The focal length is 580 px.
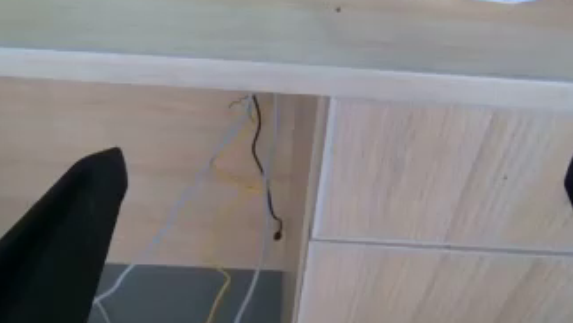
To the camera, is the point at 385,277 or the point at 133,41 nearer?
the point at 133,41

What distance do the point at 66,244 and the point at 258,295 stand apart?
114.0 centimetres

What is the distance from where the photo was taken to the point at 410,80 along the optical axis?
0.932 feet

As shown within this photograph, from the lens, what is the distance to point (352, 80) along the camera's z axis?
280mm

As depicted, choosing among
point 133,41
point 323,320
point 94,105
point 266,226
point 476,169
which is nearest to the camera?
point 133,41

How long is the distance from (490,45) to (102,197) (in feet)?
0.800

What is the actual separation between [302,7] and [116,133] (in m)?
0.739

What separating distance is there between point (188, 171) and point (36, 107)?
0.266 meters

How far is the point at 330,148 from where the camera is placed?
340 mm

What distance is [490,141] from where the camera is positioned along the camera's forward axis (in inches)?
12.93

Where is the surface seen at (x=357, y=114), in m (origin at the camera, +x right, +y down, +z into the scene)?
(0.039, -0.025, 0.321)

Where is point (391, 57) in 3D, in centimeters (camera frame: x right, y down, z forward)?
(5.3, -5.2, 29.4)

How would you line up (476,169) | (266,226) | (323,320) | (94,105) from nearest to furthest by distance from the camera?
(476,169)
(323,320)
(94,105)
(266,226)

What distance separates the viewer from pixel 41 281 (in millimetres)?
93

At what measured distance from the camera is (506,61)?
297 millimetres

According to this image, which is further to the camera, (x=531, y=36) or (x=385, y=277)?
(x=385, y=277)

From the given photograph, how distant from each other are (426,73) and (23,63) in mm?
187

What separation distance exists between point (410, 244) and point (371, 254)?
2.9 cm

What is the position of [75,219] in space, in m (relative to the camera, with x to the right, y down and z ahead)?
(-0.038, 0.011, 0.108)

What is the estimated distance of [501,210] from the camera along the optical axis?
0.369m

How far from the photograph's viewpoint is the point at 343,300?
17.89 inches

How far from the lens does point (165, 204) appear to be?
3.656ft

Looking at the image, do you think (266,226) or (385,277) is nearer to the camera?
(385,277)
